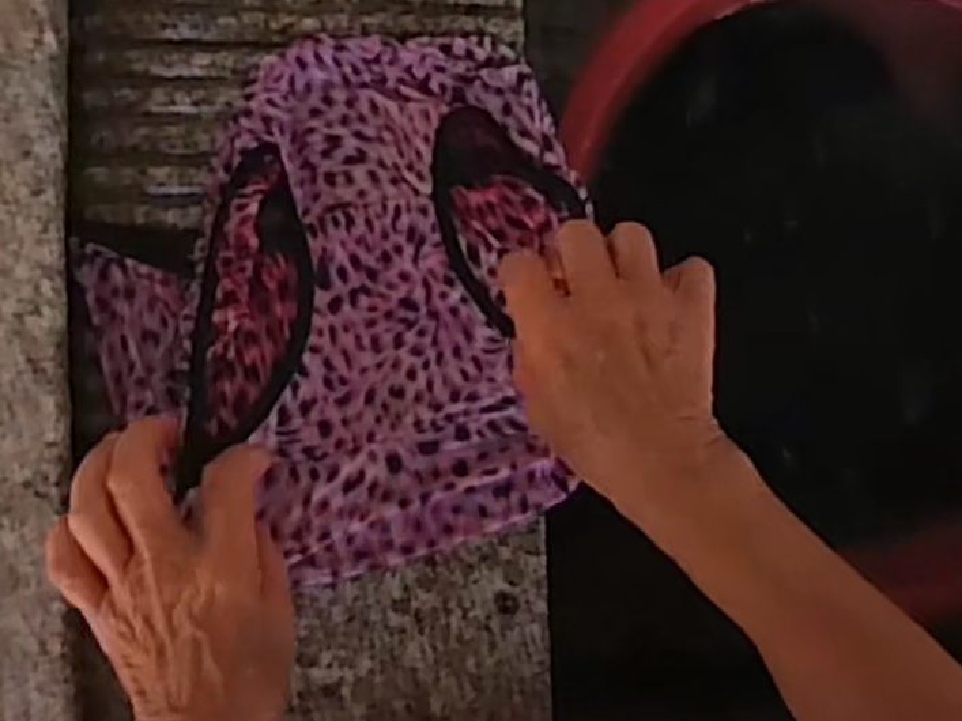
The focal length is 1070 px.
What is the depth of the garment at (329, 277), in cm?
50.8
